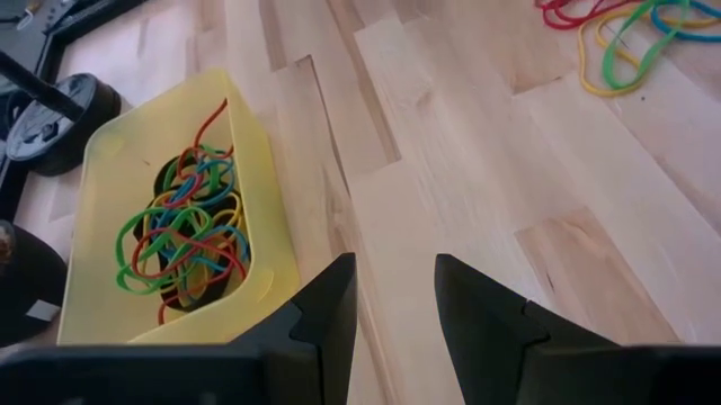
Query: What forward advance puts the fingertips level with the translucent-yellow bin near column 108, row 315? Use cm. Answer in JSON.
Result: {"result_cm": 9.1}
Query: In the gripper's own coordinates, how far up or down is the translucent-yellow bin from its approach axis? Use cm. Answer in JSON. Use signs: + is up.
Result: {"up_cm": -8.6}
Query: Estimate the left/right move needed to align the gripper with the translucent-yellow bin. Use cm. Answer in JSON. Count right as positive.
Result: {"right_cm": -17.0}
